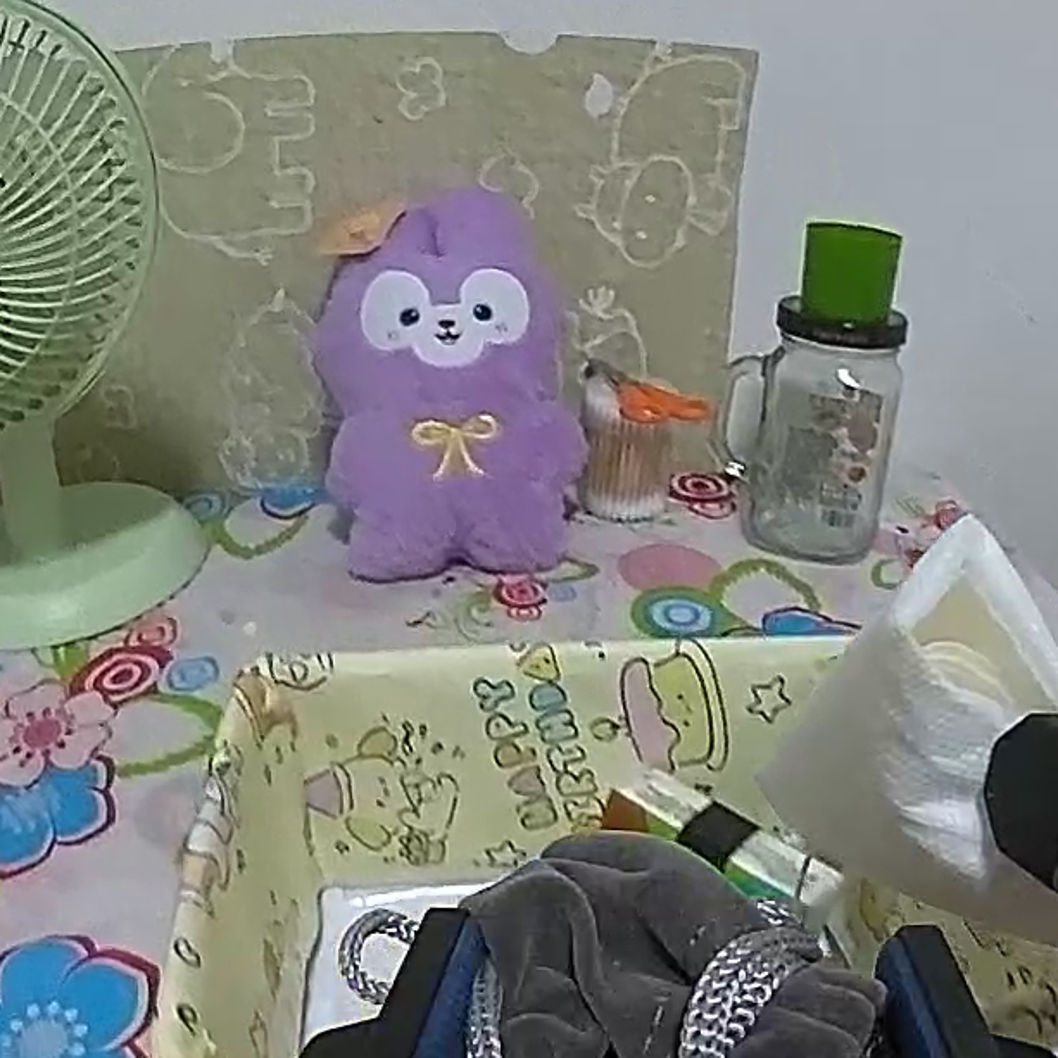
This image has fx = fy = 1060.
- Which one is closer up, the cloth at [881, 765] or the purple plush?
- The cloth
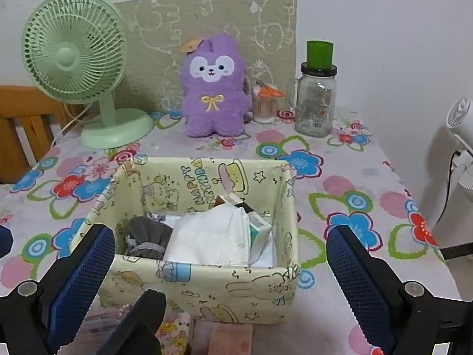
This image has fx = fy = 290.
- Which one is closer up, the yellow cartoon-print box or the purple plush toy?
- The yellow cartoon-print box
